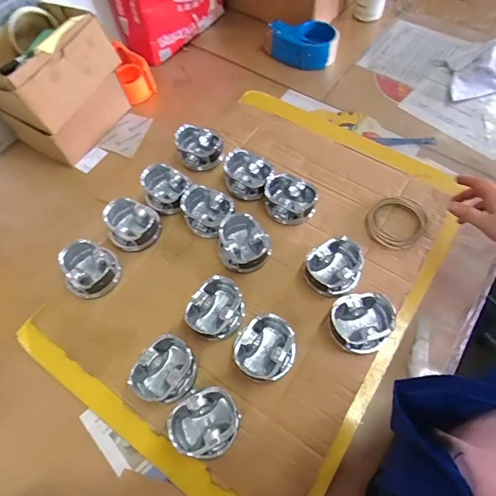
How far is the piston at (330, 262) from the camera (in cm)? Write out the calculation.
Edges: (336, 237), (335, 297)
Real size ≈ 9.3 cm
Size in the image = sqrt((336 - 335)^2 + (297 - 237)^2) = 60 px
Focal length ≈ 360 px
Depth = focal length * real size / size in the image = 360 * 9.3 / 60 = 55.8 cm
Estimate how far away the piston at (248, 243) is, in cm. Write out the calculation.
Edges: (244, 213), (244, 273)
Real size ≈ 9.7 cm
Size in the image = 273 - 213 = 60 px
Depth = focal length * real size / size in the image = 360 * 9.7 / 60 = 58.2 cm
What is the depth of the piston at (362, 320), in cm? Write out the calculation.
Edges: (329, 323), (396, 323)
Real size ≈ 9.6 cm
Size in the image = 396 - 329 = 67 px
Depth = focal length * real size / size in the image = 360 * 9.6 / 67 = 51.6 cm
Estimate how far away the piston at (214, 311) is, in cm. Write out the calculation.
Edges: (215, 275), (215, 339)
Real size ≈ 9.7 cm
Size in the image = 339 - 275 = 64 px
Depth = focal length * real size / size in the image = 360 * 9.7 / 64 = 54.6 cm
